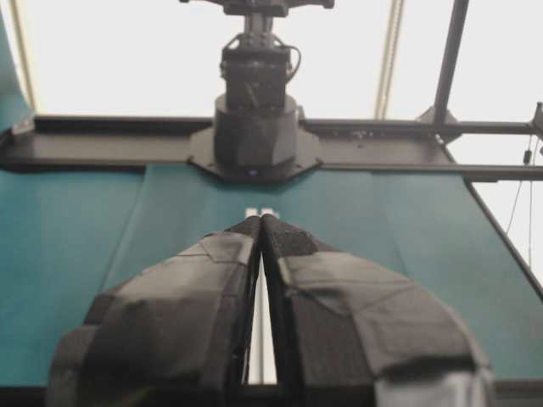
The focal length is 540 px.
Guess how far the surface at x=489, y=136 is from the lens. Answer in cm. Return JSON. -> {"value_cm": 89.4}
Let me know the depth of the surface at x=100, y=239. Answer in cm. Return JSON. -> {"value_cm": 61.6}
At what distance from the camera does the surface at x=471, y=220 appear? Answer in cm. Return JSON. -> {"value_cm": 67.6}
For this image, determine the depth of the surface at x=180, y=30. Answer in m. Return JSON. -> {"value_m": 1.146}
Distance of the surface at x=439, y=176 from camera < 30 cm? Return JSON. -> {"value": false}
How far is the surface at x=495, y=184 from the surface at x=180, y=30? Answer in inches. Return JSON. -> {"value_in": 28.2}
